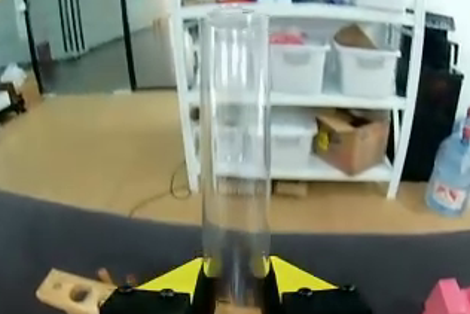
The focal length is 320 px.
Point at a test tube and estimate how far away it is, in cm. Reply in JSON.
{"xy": [234, 39], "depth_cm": 8.9}
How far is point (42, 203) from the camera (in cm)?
46.0
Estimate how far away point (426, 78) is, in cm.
144.8
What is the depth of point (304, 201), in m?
1.662
